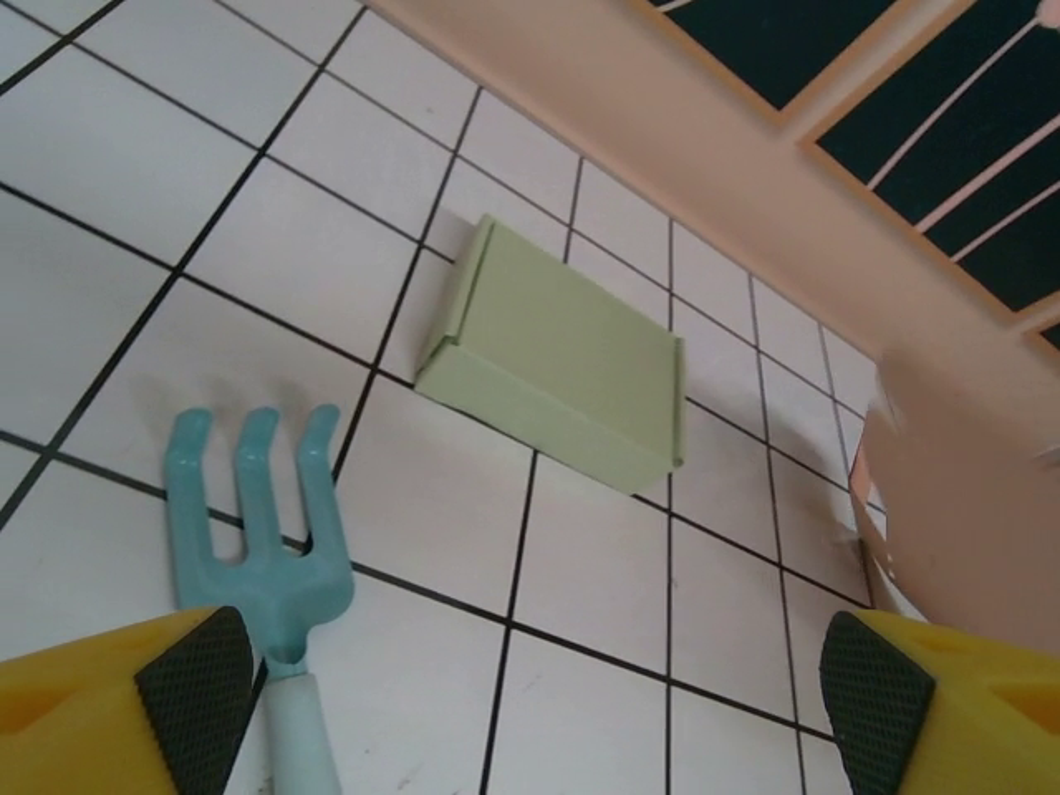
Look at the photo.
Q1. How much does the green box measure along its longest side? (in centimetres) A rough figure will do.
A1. Approximately 16 cm

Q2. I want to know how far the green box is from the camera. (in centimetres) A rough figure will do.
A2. Approximately 34 cm

